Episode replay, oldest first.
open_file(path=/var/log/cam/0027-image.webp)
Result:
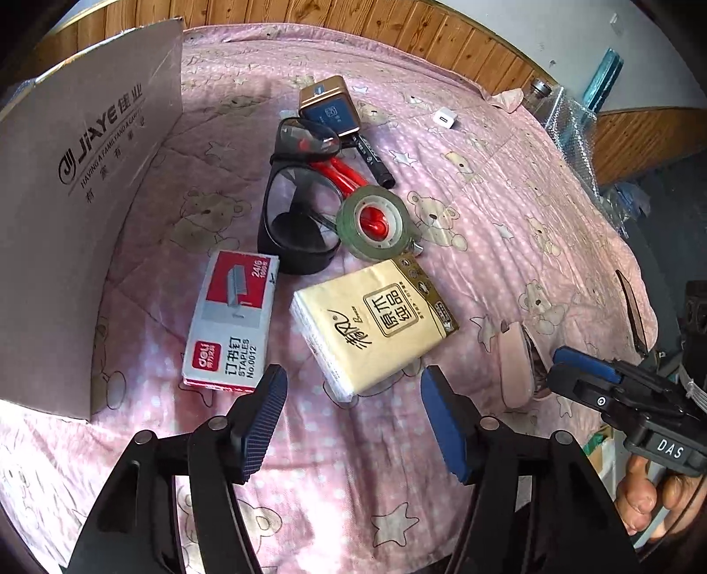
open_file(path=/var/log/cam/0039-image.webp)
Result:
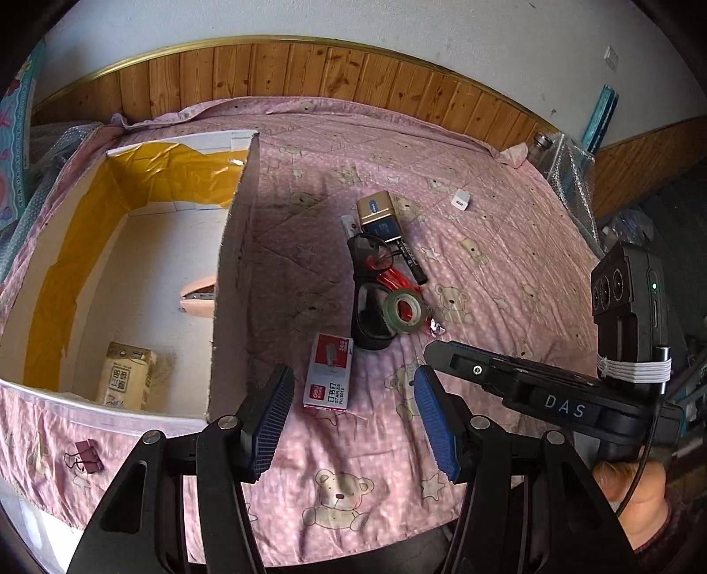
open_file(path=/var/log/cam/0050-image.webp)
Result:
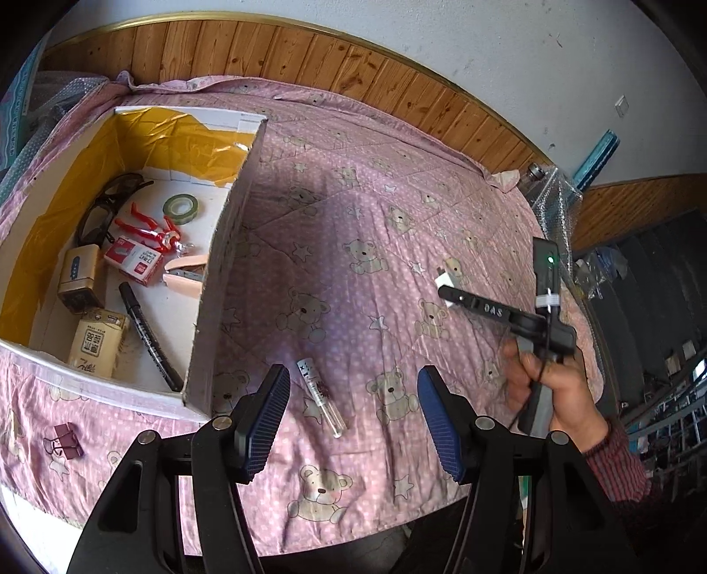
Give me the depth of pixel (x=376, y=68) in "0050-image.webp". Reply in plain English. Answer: It's about 492 millimeters away.
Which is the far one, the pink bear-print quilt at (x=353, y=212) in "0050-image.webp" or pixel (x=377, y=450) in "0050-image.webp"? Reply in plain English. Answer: Looks like the pink bear-print quilt at (x=353, y=212) in "0050-image.webp".
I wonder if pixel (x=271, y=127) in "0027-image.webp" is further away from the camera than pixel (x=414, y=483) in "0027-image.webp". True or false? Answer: true
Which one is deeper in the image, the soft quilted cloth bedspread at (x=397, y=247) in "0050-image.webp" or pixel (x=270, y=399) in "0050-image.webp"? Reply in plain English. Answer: That's the soft quilted cloth bedspread at (x=397, y=247) in "0050-image.webp".
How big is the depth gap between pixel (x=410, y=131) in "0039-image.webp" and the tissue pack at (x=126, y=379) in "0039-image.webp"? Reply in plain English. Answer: Roughly 462 millimeters.
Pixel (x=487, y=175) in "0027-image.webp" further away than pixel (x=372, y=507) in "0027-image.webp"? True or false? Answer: true
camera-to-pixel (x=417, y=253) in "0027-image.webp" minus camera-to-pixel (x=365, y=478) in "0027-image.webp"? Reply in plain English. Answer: Pixel (x=417, y=253) in "0027-image.webp" sits 76 millimeters further back.
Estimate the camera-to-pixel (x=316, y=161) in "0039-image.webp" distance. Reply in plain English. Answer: Depth: 451 millimeters.
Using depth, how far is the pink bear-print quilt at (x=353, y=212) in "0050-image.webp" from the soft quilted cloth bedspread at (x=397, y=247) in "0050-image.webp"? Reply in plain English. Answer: That's roughly 88 millimeters.
